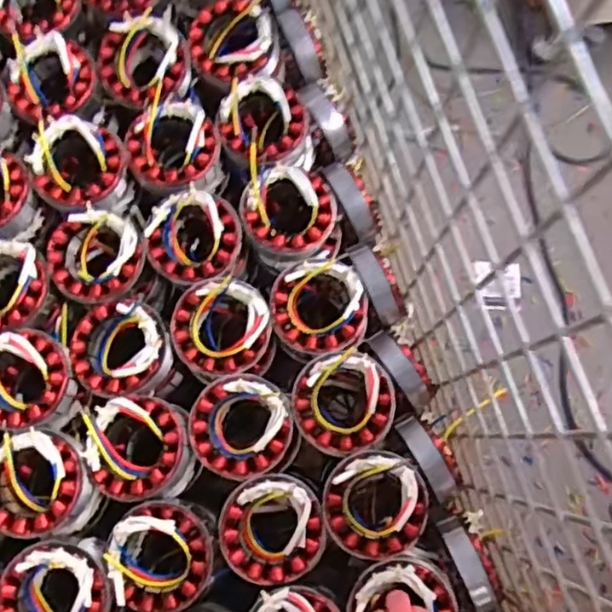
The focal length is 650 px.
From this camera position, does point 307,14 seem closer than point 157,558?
No

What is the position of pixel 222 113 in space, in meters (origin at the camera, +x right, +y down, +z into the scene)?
(-0.079, -0.182, 0.613)

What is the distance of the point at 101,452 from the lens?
543 mm

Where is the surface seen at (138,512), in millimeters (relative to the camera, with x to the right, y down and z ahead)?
(-138, 170, 534)

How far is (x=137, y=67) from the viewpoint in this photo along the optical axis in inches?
26.06

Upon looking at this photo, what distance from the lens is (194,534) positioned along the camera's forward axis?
52.7 centimetres

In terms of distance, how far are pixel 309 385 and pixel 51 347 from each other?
230mm

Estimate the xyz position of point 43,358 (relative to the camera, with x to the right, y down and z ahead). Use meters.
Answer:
(-0.230, 0.046, 0.566)

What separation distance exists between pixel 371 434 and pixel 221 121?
1.057 feet

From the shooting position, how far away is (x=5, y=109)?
0.618 m

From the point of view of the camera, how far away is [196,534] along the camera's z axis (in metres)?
0.528

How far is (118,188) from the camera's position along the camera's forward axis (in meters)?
0.614

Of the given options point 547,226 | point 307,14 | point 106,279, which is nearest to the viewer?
point 106,279

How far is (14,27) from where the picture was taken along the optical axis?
24.24 inches

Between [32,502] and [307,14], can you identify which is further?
[307,14]

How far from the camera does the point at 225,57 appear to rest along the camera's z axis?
0.624 m

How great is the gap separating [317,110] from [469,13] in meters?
0.720

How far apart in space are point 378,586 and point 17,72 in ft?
1.868

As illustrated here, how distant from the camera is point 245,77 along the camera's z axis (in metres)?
0.613

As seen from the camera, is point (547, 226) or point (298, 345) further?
point (547, 226)

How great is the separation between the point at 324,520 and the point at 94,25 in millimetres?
543

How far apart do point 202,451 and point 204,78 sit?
1.168ft

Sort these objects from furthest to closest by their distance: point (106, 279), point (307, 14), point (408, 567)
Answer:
point (307, 14), point (106, 279), point (408, 567)
